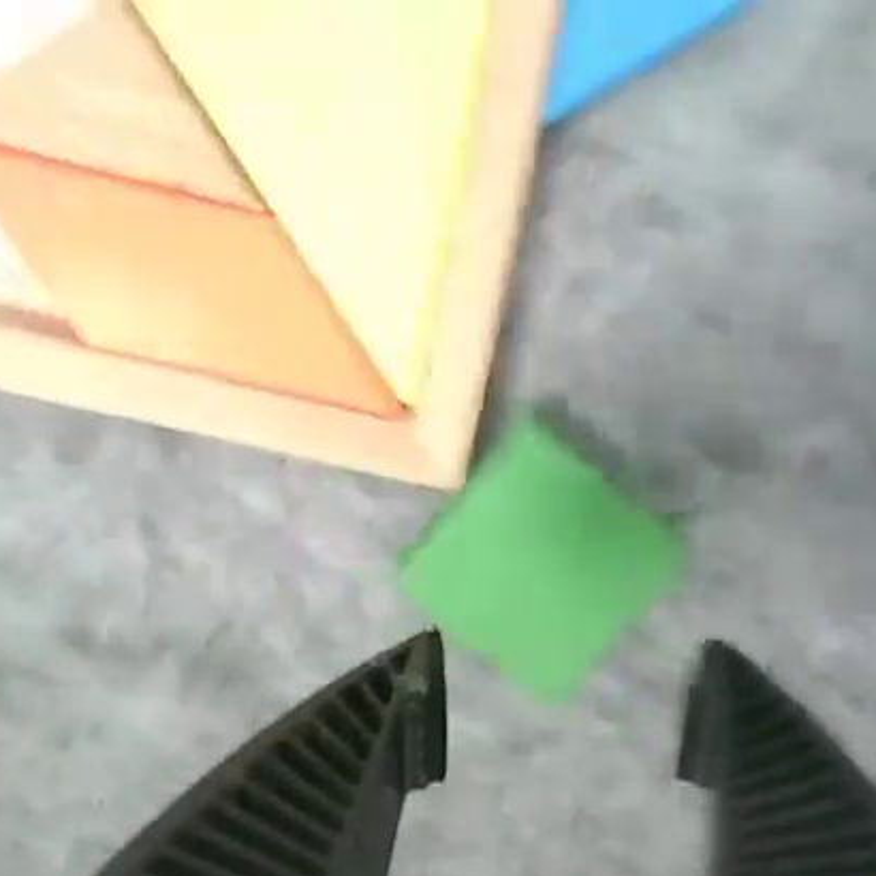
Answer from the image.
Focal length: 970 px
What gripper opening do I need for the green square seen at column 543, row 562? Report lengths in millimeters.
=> 36 mm.
